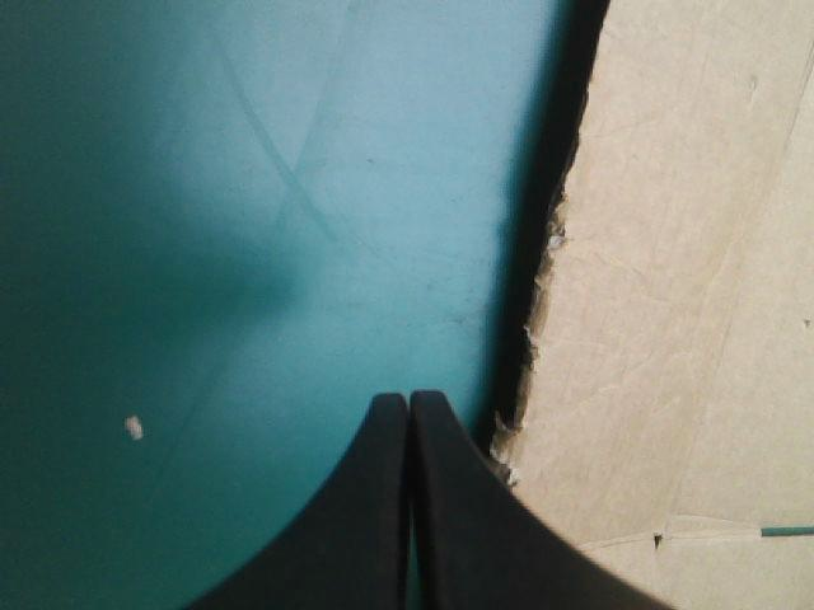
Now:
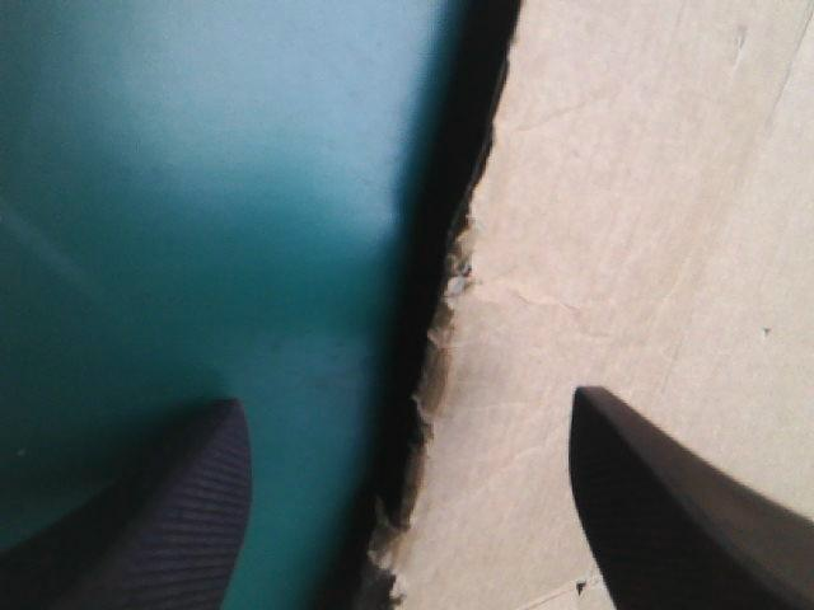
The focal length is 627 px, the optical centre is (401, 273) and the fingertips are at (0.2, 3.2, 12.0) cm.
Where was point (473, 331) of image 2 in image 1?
[567, 279]
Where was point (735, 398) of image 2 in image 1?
[785, 381]
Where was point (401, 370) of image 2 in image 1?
[511, 318]
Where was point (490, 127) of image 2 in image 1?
[576, 134]
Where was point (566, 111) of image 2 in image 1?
[627, 127]
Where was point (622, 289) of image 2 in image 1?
[677, 263]
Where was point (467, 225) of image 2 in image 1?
[562, 199]
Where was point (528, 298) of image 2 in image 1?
[605, 259]
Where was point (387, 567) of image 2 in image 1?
[504, 462]
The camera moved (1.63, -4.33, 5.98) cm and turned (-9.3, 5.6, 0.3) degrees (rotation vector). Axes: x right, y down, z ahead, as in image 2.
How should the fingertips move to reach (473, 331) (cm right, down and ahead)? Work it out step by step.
In image 1: (567, 279)
Lens distortion: small
With the camera's turn undone = (567, 279) rotated by (9.3, -5.6, -0.3) degrees = (504, 177)
Parallax in y = 177 - 331 = -154 px
Pixels from centre = 177 - 273 = -96 px
Depth = (focal length · move down - pixels from centre · move ahead) / parallax = (627 · (-4.33) - (-96) · 5.98) / (-154) = (-2714.91 - (-574.08)) / (-154) = -2140.83 / (-154) = 13.9 cm
Right of the camera = (x - centre x) · depth / focal length = (473 - 401) · 13.9 / 627 = 1.6 cm
Down from the camera = (y - centre y) · depth / focal length = (331 - 273) · 13.9 / 627 = 1.3 cm
Offset = (right, down, depth) - fingertips = (1.6, 1.3, 13.9) - (0.2, 3.2, 12.0) = (1.4, -1.9, 1.9) cm
Would the fingertips close on that exact spot? no
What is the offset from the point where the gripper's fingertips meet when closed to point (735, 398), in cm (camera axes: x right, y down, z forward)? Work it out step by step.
In image 1: (785, 381)
Lens distortion: small
With the camera's turn undone = (785, 381) rotated by (9.3, -5.6, -0.3) degrees = (701, 274)
Parallax in y = 274 - 398 = -124 px
Pixels from centre = 274 - 273 = 1 px
Depth = (focal length · move down - pixels from centre · move ahead) / parallax = (627 · (-4.33) - 1 · 5.98) / (-124) = (-2714.91 - 5.98) / (-124) = -2720.89 / (-124) = 21.9 cm
Right of the camera ≈ 11.5 cm
Down from the camera ≈ 4.3 cm
Offset = (right, down, depth) - fingertips = (11.5, 4.3, 21.9) - (0.2, 3.2, 12.0) = (11.3, 1.1, 9.9) cm
Would the fingertips close on that exact spot? no
